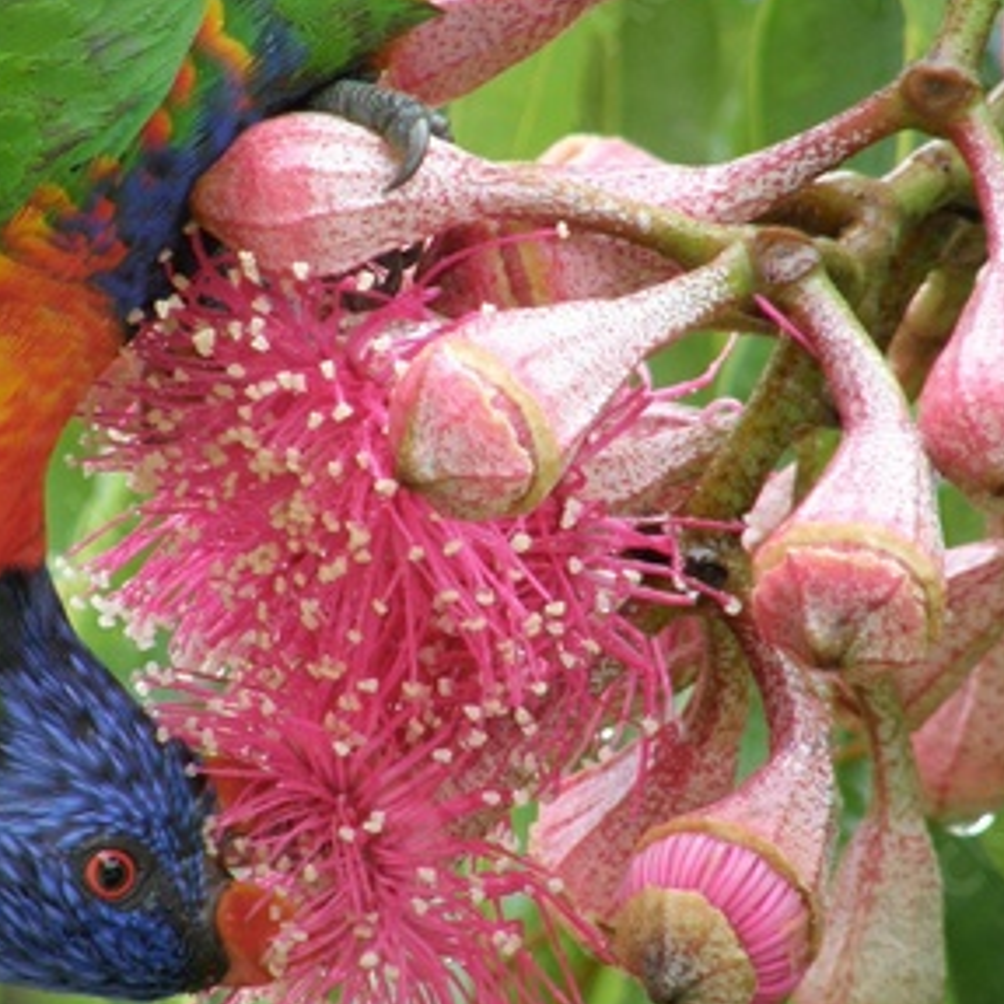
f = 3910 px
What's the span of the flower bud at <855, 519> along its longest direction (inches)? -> 1.4 inches
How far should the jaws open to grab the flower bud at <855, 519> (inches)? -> 0.7 inches
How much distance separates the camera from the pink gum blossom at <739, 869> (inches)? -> 15.1 inches
